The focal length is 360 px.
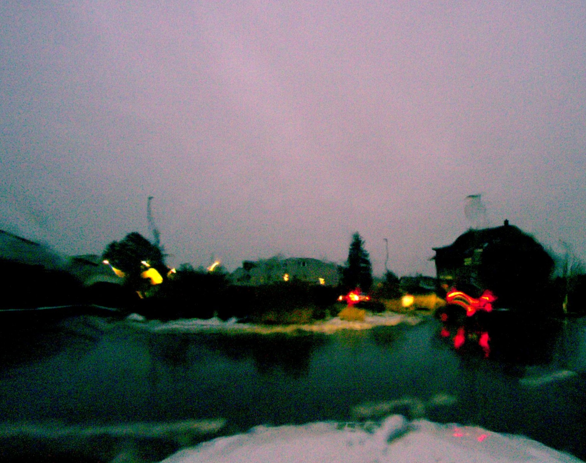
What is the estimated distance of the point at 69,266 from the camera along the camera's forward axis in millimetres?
33079

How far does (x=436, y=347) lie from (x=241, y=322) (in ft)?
22.1

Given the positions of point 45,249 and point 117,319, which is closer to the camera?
point 117,319

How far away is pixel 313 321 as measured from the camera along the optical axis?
12.3 metres

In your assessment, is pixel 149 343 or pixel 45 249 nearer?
pixel 149 343

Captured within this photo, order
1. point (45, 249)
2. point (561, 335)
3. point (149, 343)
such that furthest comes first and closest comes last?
point (45, 249) → point (561, 335) → point (149, 343)

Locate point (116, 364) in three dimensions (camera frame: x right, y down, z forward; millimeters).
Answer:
(-3223, 2495, 7206)

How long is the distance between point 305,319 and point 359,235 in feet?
223

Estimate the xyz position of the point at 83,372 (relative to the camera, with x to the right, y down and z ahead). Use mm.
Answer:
(-3483, 2398, 6631)

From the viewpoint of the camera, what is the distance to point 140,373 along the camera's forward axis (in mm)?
6321

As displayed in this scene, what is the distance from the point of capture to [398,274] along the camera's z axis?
49.3m

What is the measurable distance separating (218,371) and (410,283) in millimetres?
43540

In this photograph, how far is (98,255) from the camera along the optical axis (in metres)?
43.0

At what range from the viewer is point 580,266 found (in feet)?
90.7

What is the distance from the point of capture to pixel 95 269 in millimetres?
34493

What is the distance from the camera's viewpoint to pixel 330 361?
22.2 feet

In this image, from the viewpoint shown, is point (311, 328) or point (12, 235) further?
point (12, 235)

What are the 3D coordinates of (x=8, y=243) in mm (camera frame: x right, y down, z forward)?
(-19936, 1194, 30452)

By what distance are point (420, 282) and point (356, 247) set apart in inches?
1401

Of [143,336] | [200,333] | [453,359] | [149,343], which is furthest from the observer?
[149,343]

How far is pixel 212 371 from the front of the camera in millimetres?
6270

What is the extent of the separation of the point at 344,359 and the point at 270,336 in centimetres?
499

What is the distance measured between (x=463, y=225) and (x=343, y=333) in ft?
61.2
